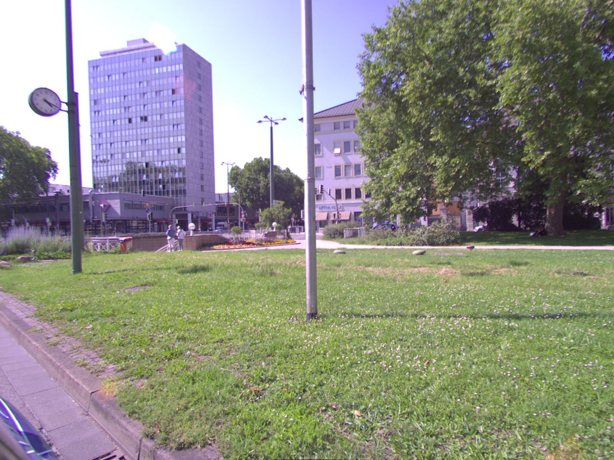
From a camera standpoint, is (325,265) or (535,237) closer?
(325,265)

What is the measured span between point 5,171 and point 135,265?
77626 millimetres

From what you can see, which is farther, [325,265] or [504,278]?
[325,265]

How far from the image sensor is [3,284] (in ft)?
33.0

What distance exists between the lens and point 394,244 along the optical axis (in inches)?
945

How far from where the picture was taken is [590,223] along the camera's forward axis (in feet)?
108

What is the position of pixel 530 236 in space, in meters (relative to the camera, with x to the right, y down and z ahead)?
(16.14, 0.47, 27.17)

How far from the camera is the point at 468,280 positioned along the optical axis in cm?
710

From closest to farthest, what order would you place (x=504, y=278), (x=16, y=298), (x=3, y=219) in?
1. (x=504, y=278)
2. (x=16, y=298)
3. (x=3, y=219)

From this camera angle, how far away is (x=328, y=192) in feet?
204

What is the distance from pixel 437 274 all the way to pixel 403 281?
0.92 meters

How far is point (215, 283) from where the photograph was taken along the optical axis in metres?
7.78

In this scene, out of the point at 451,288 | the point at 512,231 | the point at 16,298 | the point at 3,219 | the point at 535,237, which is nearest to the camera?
the point at 451,288

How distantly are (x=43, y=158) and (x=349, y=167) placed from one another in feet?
196

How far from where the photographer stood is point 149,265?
11.5 m

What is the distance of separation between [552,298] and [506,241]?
20.6m

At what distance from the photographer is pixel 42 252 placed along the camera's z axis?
1940 cm

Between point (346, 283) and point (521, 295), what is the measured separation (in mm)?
2917

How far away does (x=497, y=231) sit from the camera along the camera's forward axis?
33174 mm

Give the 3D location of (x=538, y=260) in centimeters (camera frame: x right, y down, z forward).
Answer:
(705, 90, 1141)

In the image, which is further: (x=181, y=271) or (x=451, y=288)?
(x=181, y=271)

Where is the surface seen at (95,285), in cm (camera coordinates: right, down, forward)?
(-491, 125, 905)

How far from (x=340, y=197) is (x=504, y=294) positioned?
2220 inches
